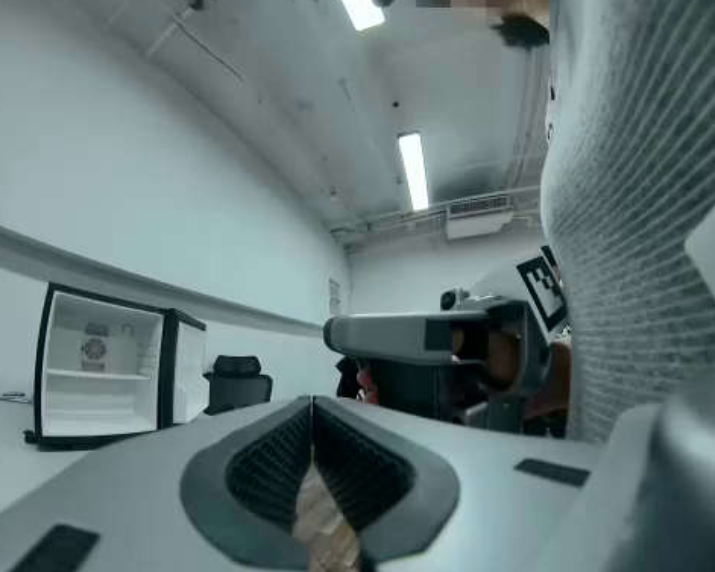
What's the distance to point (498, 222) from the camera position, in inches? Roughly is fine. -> about 130 inches
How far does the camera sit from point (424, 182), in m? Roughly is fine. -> about 2.41 metres
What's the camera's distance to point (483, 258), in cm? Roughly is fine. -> about 362 centimetres
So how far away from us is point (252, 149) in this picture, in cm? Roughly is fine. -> about 204 centimetres
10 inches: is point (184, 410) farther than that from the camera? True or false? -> true
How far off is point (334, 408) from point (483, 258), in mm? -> about 4108 millimetres
